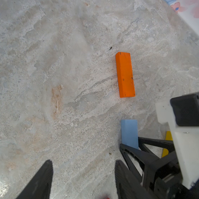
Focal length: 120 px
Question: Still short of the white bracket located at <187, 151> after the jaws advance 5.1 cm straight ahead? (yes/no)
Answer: No.

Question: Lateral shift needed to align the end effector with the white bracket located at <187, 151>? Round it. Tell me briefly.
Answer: Roughly 11 cm right for the white bracket located at <187, 151>.

